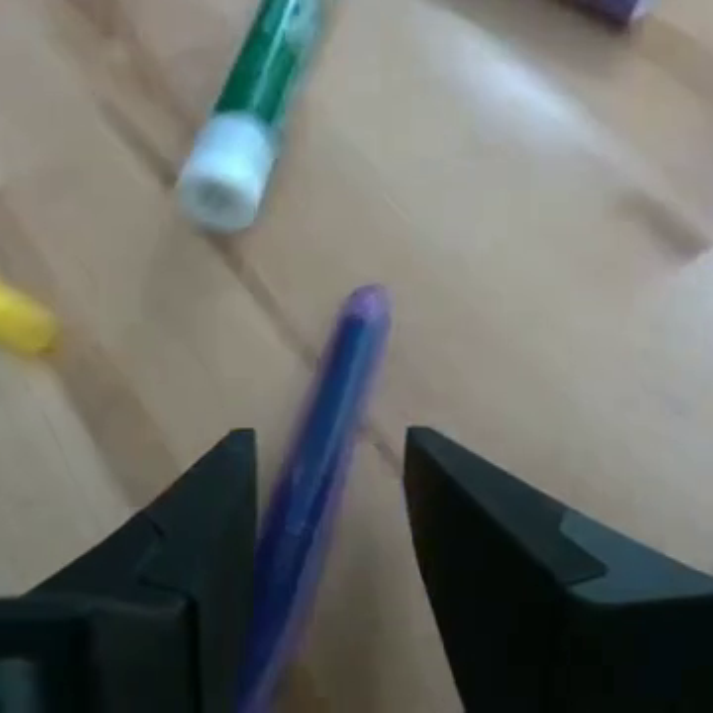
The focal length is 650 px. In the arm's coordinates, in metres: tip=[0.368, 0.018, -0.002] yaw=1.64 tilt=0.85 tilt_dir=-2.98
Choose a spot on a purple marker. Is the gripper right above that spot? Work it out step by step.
Purple marker: pixel (325, 428)
Where the gripper would land: (345, 472)
Error right in the picture ~ -0.003 m
Error up in the picture ~ 0.008 m
Picture right, in the arm's axes = (cos(yaw), sin(yaw)) = (cos(1.64), sin(1.64)) = (-0.069, 0.998)
Picture up, in the arm's axes = (-sin(yaw), cos(yaw)) = (-0.998, -0.069)
Move = error right * picture right + error up * picture up = -0.003 * (-0.069, 0.998) + 0.008 * (-0.998, -0.069) = (-0.008, -0.004) m
New position = tip + move = (0.368, 0.018) + (-0.008, -0.004) = (0.360, 0.014) m
Distance to move = sqrt((-0.008)**2 + (-0.004)**2) = 0.009 m
Lined up (within 0.02 m)? 0.009 < 0.02, so yes
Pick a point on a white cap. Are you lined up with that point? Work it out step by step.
White cap: pixel (226, 171)
Where the gripper would land: (345, 472)
Error right in the picture ~ -0.021 m
Error up in the picture ~ 0.060 m
Picture right, in the arm's axes = (cos(yaw), sin(yaw)) = (cos(1.64), sin(1.64)) = (-0.069, 0.998)
Picture up, in the arm's axes = (-sin(yaw), cos(yaw)) = (-0.998, -0.069)
Move = error right * picture right + error up * picture up = -0.021 * (-0.069, 0.998) + 0.060 * (-0.998, -0.069) = (-0.058, -0.025) m
New position = tip + move = (0.368, 0.018) + (-0.058, -0.025) = (0.310, -0.007) m
Distance to move = sqrt((-0.058)**2 + (-0.025)**2) = 0.063 m
Lined up (within 0.02 m)? 0.063 >= 0.02, so no
